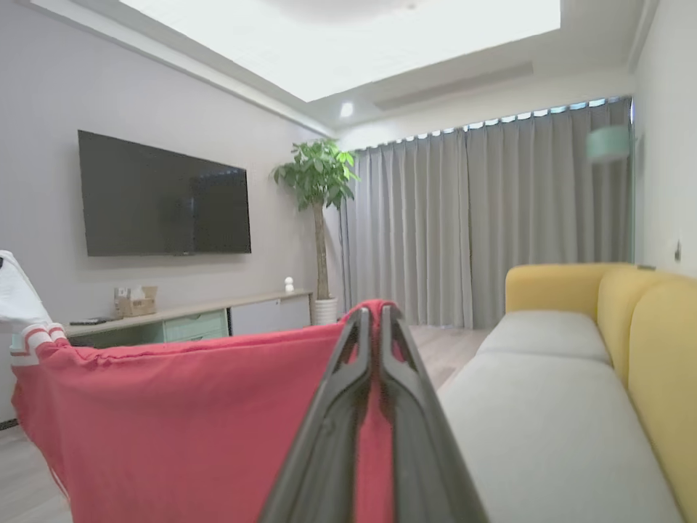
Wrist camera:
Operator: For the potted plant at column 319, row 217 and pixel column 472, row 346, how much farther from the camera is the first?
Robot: around 0.91 m
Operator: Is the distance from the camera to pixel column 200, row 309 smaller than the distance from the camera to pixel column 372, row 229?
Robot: yes
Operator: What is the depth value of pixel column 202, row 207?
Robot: around 2.79 m
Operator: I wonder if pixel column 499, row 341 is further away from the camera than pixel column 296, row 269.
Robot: no
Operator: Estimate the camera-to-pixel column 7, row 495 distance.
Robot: around 1.28 m
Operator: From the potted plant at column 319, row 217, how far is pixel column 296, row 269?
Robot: around 0.59 m
